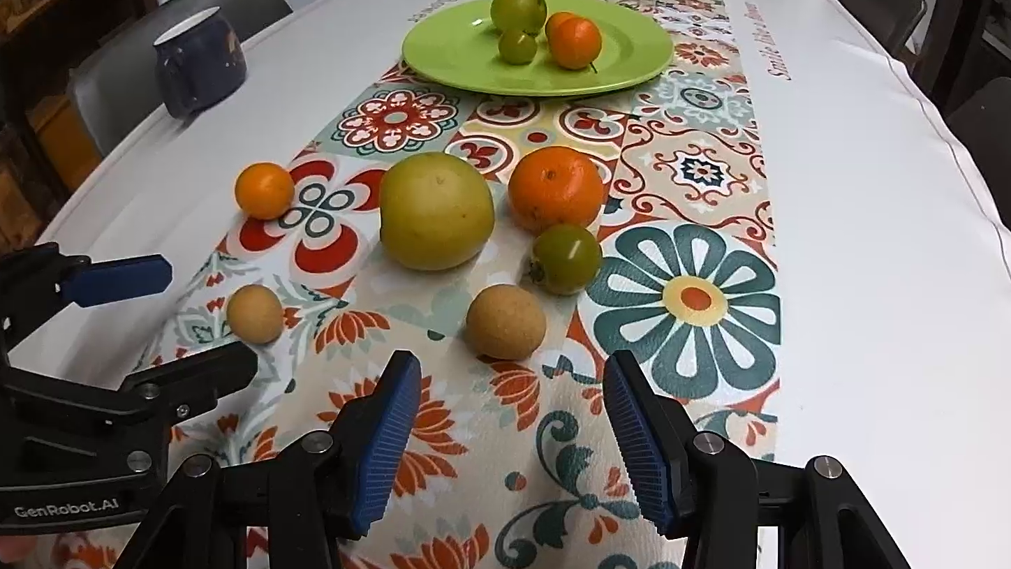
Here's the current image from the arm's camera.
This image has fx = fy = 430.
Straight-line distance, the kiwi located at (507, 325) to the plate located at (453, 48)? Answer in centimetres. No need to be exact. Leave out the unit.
27
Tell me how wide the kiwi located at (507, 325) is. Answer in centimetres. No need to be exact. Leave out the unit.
3
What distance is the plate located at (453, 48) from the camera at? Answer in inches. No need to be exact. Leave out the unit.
13
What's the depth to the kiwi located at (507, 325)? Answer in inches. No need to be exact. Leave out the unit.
6
